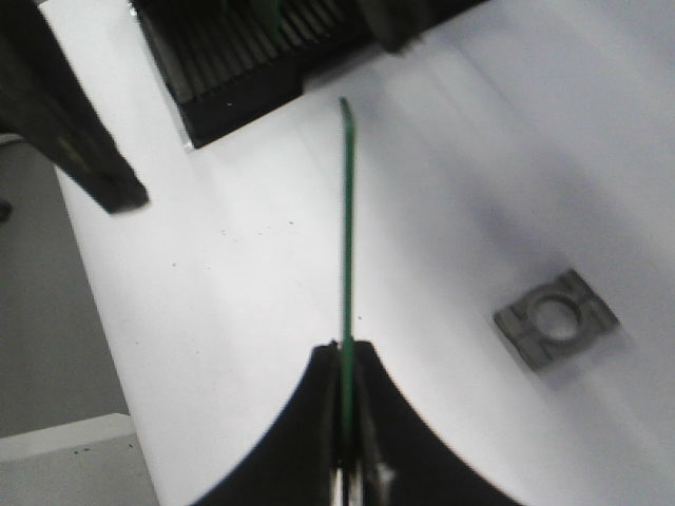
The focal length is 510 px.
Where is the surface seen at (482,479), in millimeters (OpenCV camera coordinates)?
(18, 31, 67)

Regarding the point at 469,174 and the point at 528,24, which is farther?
the point at 528,24

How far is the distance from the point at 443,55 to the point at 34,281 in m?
1.141

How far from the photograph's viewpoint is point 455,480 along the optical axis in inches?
2.60

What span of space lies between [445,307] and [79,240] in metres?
0.255

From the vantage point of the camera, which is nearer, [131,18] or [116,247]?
[116,247]

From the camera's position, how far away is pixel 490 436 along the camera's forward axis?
0.263 meters

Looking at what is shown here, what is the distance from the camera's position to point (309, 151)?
35.8 cm

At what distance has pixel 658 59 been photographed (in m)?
0.333

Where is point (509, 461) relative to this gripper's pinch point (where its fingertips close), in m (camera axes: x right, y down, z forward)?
(0.082, 0.077, 0.140)

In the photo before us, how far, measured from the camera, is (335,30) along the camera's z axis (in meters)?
0.370

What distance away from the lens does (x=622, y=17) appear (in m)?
0.352

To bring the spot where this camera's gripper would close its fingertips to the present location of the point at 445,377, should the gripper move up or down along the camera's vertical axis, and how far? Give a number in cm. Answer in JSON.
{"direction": "down", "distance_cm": 4.1}

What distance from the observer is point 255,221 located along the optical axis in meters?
0.342

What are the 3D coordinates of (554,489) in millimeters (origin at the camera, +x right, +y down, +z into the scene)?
(101, 118, 249)

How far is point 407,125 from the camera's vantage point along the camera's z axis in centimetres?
35.1

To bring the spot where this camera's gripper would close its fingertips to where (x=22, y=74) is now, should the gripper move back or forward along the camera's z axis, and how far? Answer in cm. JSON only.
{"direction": "back", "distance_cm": 3.0}

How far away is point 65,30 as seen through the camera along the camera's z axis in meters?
0.467

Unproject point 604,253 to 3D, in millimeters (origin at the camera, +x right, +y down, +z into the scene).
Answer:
(146, 6, 290)

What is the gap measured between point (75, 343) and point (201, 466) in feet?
3.124

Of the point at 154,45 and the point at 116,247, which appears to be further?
the point at 154,45

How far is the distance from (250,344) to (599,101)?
0.868ft

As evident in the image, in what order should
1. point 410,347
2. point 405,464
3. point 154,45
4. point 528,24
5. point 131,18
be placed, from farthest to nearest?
point 131,18 → point 154,45 → point 528,24 → point 410,347 → point 405,464

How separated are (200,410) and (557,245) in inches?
8.81

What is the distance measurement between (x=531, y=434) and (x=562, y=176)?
0.495 feet

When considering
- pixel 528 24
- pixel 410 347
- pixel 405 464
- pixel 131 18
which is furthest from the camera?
pixel 131 18

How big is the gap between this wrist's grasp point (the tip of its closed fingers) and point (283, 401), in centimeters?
18.4
